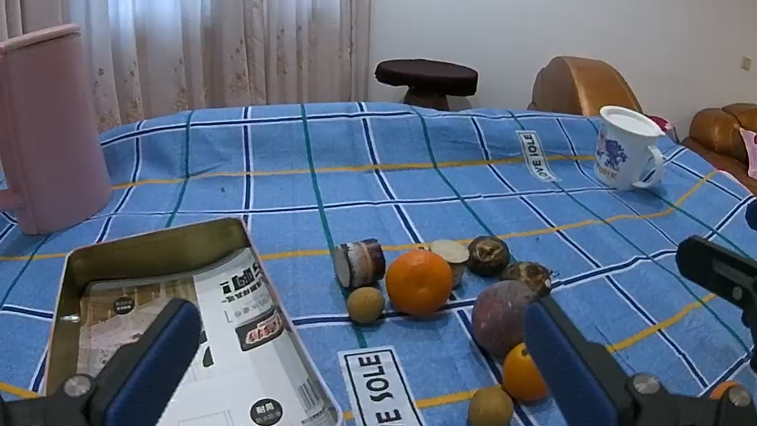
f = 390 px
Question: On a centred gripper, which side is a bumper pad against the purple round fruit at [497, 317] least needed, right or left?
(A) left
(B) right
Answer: (A)

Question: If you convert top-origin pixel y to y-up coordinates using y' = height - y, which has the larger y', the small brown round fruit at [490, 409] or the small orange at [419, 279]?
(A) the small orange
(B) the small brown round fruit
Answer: (A)

